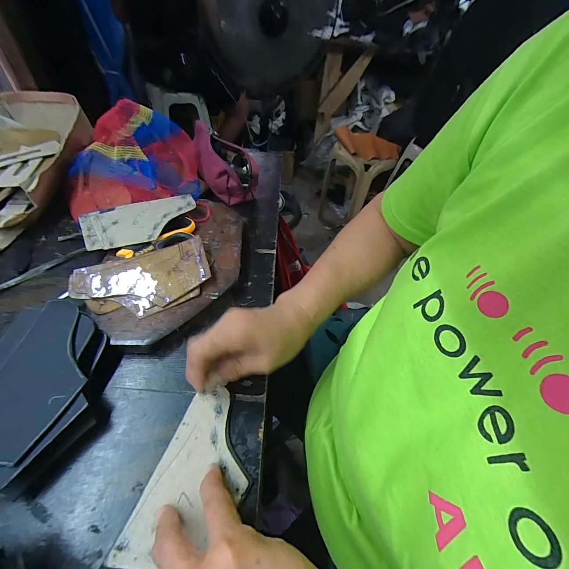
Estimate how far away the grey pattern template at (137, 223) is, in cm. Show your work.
Endpoints: (80, 230), (196, 207)
True size: about 16.5 cm
Size in pixels = sqrt((196 - 80)^2 + (230 - 207)^2) = 118 px
Focal length: about 280 px
Depth = focal length * true size / size in pixels = 280 * 16.5 / 118 = 39.2 cm
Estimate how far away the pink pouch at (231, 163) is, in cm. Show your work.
Endpoints: (196, 120), (252, 199)
True size: about 17.4 cm
Size in pixels = sqrt((252 - 196)^2 + (199 - 120)^2) = 97 px
Depth = focal length * true size / size in pixels = 280 * 17.4 / 97 = 50.2 cm
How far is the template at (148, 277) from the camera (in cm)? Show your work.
Endpoints: (70, 298), (207, 257)
True size: about 17.2 cm
Size in pixels = sqrt((207 - 70)^2 + (298 - 257)^2) = 143 px
Depth = focal length * true size / size in pixels = 280 * 17.2 / 143 = 33.7 cm
